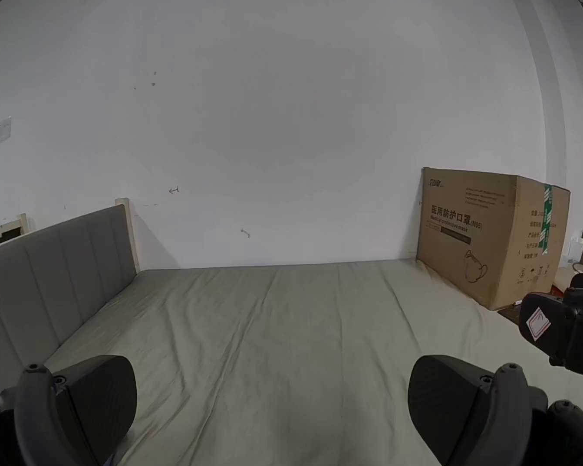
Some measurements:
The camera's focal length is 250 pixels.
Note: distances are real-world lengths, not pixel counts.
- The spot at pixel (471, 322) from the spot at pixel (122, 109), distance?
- 1702 mm
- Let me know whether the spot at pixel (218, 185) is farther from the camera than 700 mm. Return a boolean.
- true
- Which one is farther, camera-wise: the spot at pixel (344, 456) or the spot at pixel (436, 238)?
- the spot at pixel (436, 238)
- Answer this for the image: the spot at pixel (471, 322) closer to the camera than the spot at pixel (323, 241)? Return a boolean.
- true
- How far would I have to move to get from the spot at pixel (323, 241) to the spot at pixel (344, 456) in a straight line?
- 968 mm
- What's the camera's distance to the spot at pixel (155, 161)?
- 1018 mm
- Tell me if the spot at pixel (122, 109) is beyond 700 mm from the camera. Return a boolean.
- true
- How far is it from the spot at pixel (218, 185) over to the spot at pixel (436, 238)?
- 1077 mm
